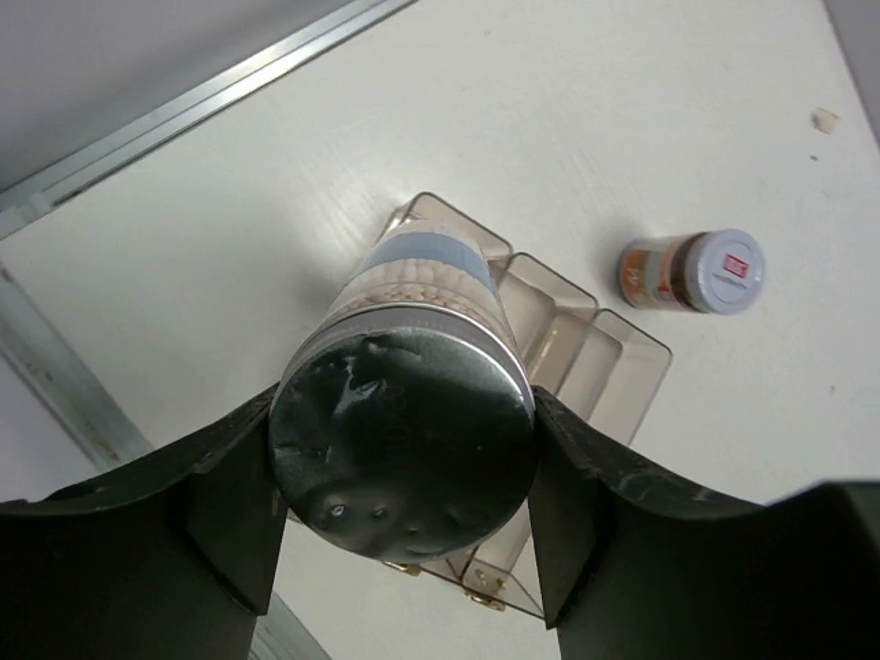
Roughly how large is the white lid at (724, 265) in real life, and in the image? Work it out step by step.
True size ≈ 5.9 cm
Edge pixels: (724, 230), (724, 314)
Size in pixels = 314 - 230 = 84 px
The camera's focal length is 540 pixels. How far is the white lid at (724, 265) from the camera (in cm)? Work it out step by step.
Distance = focal length * true size / size in pixels = 540 * 5.9 / 84 = 37.9 cm
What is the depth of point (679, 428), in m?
0.496
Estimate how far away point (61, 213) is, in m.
0.347
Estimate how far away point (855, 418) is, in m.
0.558
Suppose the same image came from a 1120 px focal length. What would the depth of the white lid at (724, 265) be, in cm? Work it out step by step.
Distance = focal length * true size / size in pixels = 1120 * 5.9 / 84 = 78.7 cm
